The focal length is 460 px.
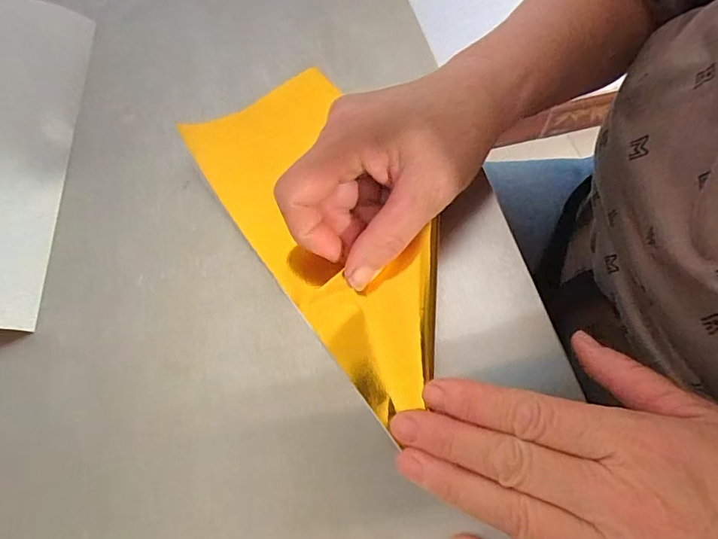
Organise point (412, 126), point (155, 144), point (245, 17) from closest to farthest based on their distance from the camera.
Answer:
point (412, 126), point (155, 144), point (245, 17)

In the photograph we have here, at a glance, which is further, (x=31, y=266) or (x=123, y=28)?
(x=123, y=28)

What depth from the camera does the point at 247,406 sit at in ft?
0.74

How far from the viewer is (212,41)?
33.5 centimetres

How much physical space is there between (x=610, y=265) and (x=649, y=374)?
9.3cm

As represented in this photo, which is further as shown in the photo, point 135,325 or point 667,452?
point 135,325

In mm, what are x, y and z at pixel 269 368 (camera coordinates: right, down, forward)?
(-46, 51, 234)

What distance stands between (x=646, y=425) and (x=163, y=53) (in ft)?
1.21

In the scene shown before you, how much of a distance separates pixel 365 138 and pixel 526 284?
117mm

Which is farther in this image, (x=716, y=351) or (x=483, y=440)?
(x=716, y=351)

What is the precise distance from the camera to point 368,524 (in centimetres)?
20.2

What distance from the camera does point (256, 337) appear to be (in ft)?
0.79

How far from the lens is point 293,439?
8.61 inches

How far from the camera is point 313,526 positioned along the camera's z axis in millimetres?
202

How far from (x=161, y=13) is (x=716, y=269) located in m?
0.40

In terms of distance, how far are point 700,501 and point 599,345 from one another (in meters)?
0.08

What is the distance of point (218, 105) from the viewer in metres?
0.31

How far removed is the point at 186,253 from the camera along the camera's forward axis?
0.868 feet

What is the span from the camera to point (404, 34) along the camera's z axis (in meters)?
0.33

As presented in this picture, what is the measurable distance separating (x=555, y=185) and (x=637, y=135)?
0.612ft

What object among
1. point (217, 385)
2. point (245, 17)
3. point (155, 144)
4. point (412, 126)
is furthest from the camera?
point (245, 17)

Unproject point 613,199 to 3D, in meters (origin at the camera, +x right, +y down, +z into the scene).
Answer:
(0.149, -0.041, 0.267)

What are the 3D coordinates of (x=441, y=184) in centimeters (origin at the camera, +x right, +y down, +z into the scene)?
(3.9, -4.1, 21.7)
